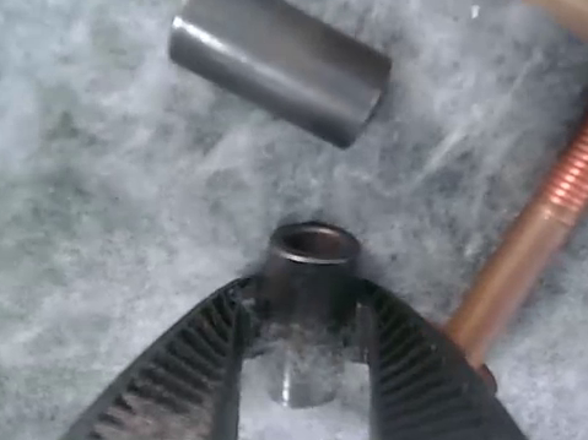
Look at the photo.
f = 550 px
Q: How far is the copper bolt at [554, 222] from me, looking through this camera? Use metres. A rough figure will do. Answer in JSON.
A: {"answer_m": 0.11}
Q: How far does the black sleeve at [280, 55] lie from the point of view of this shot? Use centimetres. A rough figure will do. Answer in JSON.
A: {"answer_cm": 10}
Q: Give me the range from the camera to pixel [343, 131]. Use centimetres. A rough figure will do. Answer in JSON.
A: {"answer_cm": 10}
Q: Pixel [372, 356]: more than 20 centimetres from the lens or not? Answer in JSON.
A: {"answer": false}
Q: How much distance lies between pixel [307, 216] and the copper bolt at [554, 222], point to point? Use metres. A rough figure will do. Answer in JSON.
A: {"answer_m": 0.05}
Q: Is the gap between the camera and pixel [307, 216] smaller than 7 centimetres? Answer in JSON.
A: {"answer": false}
